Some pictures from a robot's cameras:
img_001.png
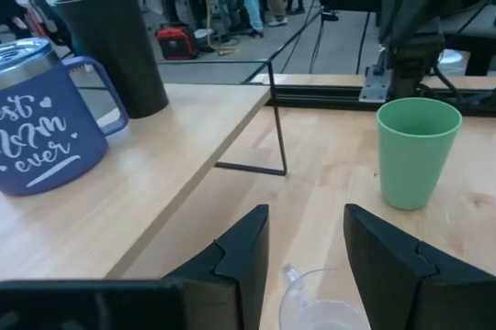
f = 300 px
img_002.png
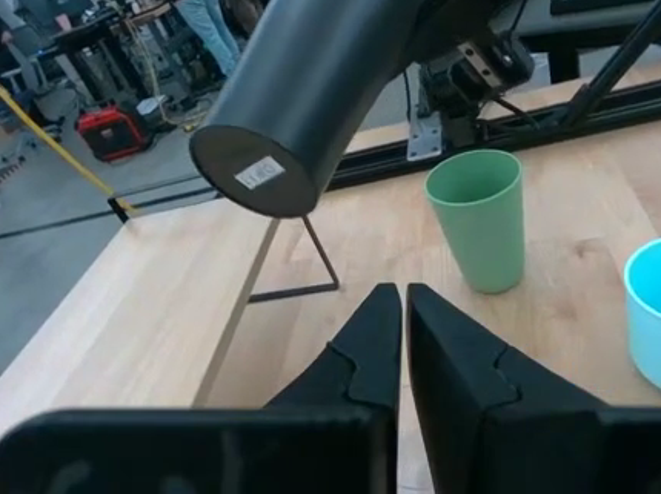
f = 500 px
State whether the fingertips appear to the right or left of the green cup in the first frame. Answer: left
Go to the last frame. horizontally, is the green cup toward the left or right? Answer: right
